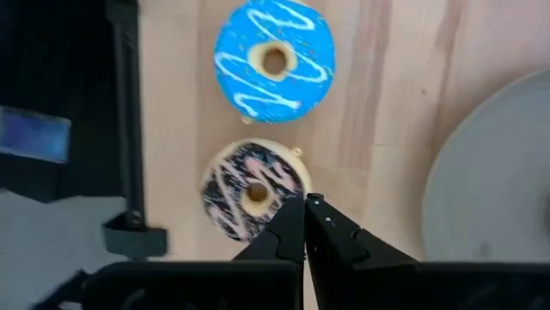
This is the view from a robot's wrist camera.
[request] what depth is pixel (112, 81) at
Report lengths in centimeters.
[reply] 21.2 cm
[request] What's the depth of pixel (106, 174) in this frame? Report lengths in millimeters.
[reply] 230 mm
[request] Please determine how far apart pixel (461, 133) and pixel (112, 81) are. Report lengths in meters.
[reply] 0.265 m
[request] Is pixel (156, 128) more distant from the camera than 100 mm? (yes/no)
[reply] Yes
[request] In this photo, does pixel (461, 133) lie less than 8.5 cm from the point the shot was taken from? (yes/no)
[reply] No
